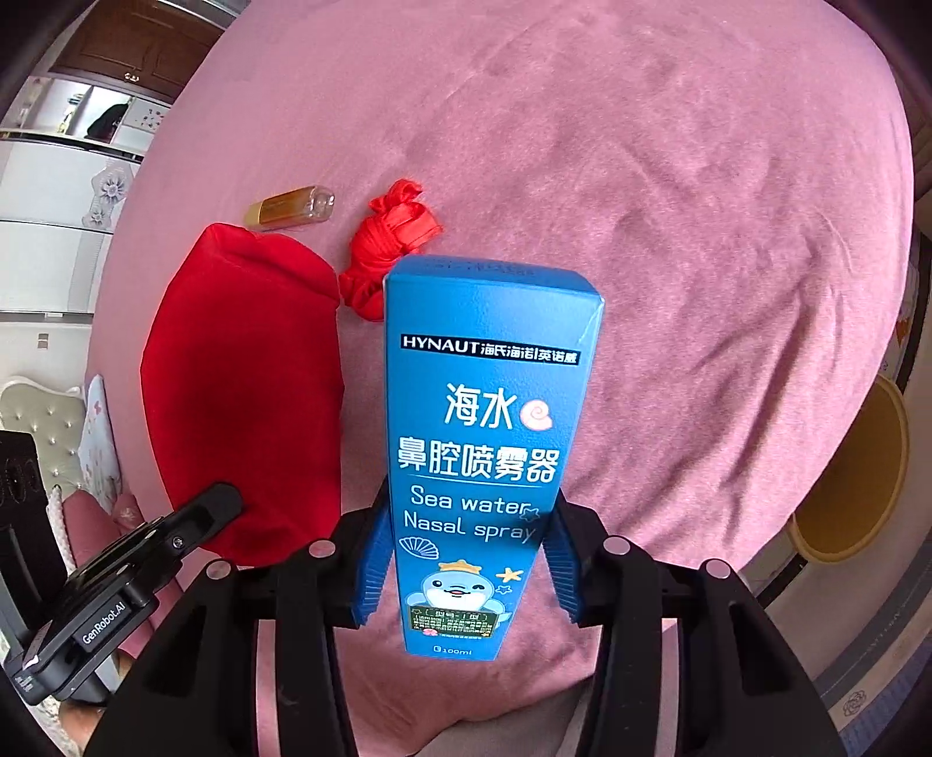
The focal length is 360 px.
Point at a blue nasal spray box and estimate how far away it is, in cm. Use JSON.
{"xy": [490, 348], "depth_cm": 7.8}
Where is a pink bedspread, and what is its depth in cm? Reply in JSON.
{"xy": [713, 159], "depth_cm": 14.5}
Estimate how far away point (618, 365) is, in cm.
18.5
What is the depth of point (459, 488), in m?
0.093
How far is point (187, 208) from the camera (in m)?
0.424
